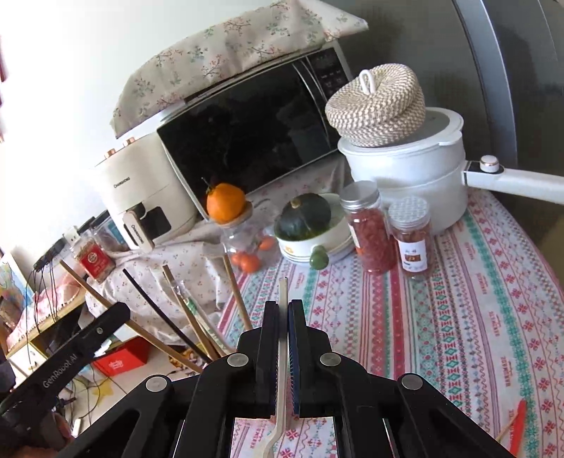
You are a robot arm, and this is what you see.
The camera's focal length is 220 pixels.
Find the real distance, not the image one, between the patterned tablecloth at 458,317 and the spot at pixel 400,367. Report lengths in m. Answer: 0.107m
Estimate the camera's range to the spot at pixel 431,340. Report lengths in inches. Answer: 11.0in
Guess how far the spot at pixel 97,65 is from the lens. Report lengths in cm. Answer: 59.9cm
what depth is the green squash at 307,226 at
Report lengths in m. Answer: 0.464m
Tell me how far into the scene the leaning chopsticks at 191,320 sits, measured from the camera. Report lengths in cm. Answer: 27.3cm
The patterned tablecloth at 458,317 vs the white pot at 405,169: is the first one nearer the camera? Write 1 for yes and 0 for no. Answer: 1
